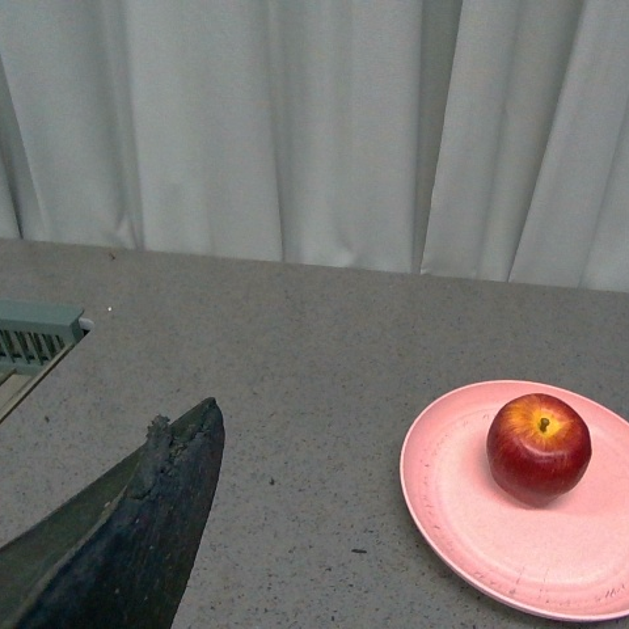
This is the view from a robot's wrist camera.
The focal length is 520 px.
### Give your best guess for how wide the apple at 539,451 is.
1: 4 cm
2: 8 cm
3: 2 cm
2

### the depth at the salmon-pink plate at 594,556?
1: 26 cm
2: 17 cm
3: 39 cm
3

